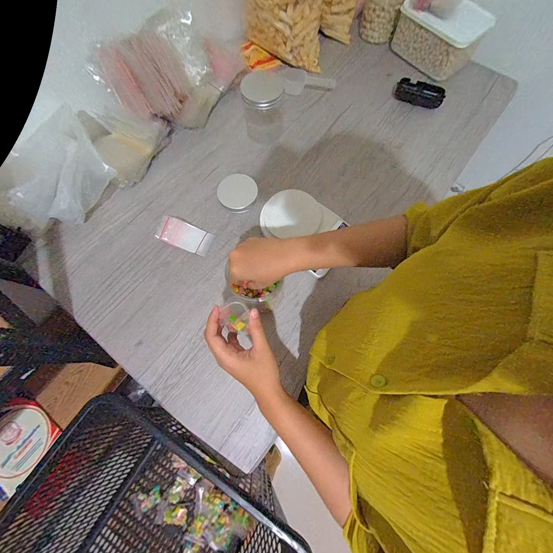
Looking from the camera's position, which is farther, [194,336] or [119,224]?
[119,224]

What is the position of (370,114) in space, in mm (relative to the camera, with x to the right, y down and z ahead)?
(228, -394, 614)

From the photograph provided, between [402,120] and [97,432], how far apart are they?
44.18 inches

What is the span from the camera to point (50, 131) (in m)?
0.461

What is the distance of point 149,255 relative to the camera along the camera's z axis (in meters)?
0.525

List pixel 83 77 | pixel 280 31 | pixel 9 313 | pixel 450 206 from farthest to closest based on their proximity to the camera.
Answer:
pixel 280 31
pixel 83 77
pixel 9 313
pixel 450 206

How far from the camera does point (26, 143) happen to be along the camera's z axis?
44.5 centimetres

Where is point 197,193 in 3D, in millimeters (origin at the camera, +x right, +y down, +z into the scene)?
(-179, -188, 573)

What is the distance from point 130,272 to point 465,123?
2.788ft

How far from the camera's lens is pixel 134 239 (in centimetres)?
53.7

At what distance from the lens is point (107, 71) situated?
1.558ft

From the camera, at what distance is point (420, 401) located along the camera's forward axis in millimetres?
167

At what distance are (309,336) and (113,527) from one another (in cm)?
70.8

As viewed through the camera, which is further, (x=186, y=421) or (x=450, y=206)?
(x=186, y=421)

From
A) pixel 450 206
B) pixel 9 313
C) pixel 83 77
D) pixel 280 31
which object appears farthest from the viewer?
pixel 280 31

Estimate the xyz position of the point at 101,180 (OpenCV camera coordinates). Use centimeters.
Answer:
(-36.3, -19.8, 52.4)

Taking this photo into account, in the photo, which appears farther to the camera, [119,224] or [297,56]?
[297,56]

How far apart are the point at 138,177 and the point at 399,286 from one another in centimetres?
59.2

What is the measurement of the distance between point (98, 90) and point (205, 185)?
26.3cm

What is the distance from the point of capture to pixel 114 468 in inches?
26.05

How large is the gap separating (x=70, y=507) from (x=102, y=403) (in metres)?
0.225

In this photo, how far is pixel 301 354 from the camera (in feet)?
1.509

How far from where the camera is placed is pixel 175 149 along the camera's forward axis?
60.1 centimetres
